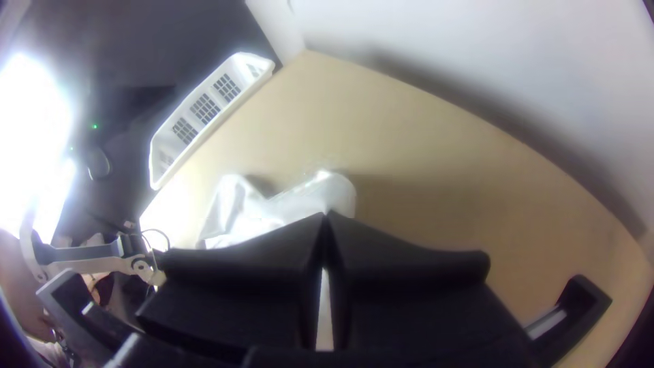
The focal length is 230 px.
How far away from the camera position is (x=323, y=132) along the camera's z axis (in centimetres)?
46.1

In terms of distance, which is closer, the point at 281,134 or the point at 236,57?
the point at 281,134

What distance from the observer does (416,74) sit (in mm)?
687

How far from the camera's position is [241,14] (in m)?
1.30

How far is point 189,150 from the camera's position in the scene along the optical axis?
0.59 m

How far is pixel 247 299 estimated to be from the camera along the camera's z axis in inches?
1.43

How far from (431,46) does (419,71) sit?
129 mm

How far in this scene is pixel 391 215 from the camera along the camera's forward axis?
0.33 m

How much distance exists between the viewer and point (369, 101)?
467 mm

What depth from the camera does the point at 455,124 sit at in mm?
370

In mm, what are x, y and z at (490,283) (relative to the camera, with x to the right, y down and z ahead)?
(218, 171, 223)

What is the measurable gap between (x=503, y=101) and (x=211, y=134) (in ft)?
2.62

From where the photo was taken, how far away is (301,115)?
512 mm

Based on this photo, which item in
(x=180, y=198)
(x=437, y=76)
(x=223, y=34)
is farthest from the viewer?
(x=223, y=34)

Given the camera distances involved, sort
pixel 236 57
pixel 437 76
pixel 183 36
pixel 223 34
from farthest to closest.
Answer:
pixel 223 34
pixel 183 36
pixel 236 57
pixel 437 76

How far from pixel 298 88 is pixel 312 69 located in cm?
7.3

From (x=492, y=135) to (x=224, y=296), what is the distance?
432mm

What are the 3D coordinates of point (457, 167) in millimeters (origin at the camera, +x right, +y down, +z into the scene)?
(205, 18, 330)

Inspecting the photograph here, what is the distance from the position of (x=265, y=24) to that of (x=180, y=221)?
4.395ft

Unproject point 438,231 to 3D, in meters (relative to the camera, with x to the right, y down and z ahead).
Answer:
(0.156, 0.106, 0.292)

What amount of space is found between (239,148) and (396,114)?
0.36 m

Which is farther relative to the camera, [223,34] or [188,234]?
[223,34]

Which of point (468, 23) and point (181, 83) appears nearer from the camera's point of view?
point (468, 23)
